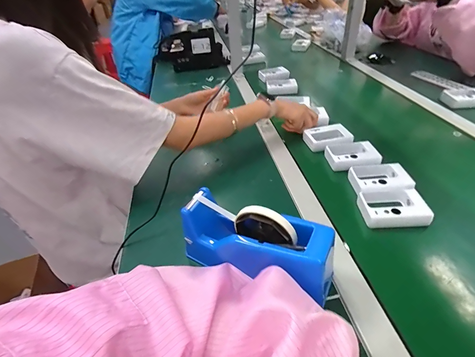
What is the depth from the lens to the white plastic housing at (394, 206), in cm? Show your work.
Edges: (359, 210), (429, 207)
Real size across the line of sight ~ 11.6 cm
Size in the image = sqrt((429 - 359)**2 + (210 - 207)**2) = 70 px
Focal length ~ 280 px
Distance = focal length * real size / size in the image = 280 * 11.6 / 70 = 46.4 cm
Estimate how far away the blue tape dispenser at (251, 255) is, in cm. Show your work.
Edges: (181, 217), (333, 268)
Real size across the line of sight ~ 20.8 cm
Size in the image = sqrt((333 - 181)**2 + (268 - 217)**2) = 160 px
Distance = focal length * real size / size in the image = 280 * 20.8 / 160 = 36.4 cm
